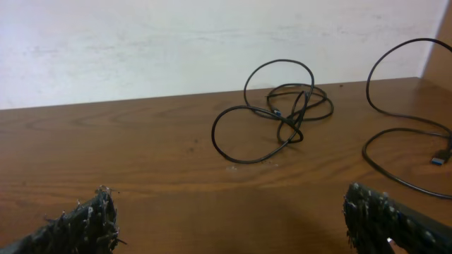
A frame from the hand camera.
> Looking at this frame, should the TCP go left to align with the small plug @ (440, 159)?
No.
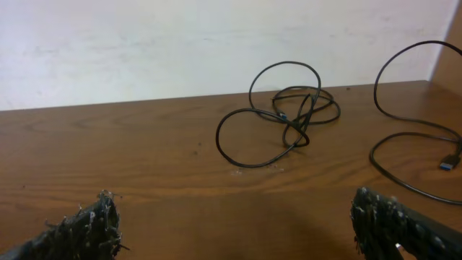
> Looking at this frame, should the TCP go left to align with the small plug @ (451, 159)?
No.
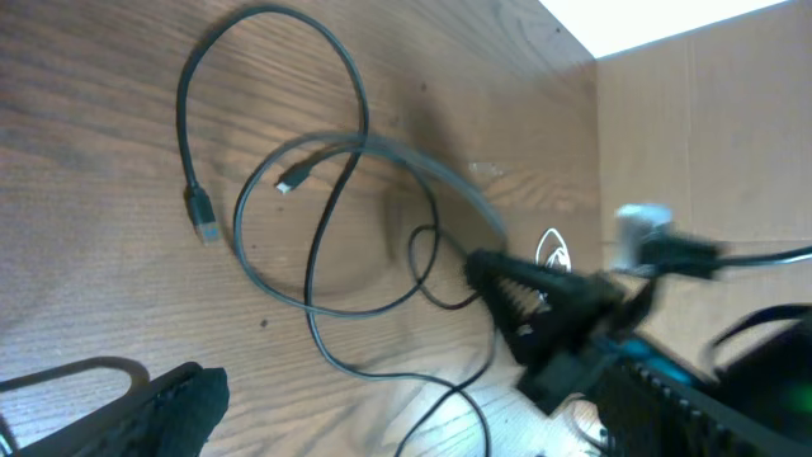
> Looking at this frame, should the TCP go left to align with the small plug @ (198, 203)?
Yes.
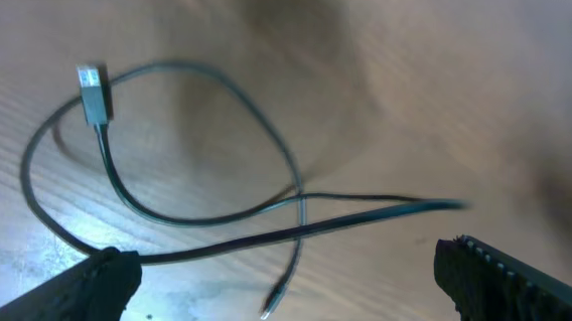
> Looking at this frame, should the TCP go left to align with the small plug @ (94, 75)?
Yes.
